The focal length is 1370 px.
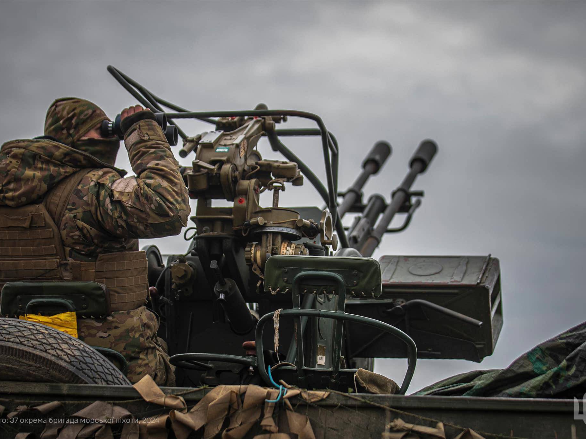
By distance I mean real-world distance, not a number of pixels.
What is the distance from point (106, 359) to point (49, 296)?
150 centimetres

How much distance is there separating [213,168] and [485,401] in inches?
177

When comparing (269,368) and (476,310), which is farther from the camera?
(476,310)

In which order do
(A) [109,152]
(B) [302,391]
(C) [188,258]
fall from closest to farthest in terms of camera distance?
1. (B) [302,391]
2. (A) [109,152]
3. (C) [188,258]

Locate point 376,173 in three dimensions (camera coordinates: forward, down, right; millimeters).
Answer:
(17239, -586, 1055)

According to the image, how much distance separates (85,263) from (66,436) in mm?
2433

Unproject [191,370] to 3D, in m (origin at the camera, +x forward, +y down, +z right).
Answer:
(8.92, 0.99, -0.66)

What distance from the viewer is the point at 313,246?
9079 mm

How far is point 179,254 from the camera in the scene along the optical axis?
9989mm

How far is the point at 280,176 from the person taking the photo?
30.6ft

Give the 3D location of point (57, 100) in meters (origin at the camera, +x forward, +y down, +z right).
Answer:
(7.68, -0.67, -1.33)

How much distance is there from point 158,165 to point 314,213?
3.25m

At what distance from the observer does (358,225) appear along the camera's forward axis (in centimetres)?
1438

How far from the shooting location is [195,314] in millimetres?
9552

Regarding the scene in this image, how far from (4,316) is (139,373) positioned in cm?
74

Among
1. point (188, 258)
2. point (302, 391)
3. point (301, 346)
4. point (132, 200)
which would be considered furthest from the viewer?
point (188, 258)

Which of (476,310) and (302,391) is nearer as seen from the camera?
(302,391)

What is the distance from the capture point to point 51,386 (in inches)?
188

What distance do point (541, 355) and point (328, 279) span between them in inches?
38.0

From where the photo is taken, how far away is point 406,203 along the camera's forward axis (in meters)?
16.2

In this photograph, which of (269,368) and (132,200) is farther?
(132,200)

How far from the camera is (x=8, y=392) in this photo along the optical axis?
4816 millimetres

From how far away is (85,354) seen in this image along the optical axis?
5.13 m
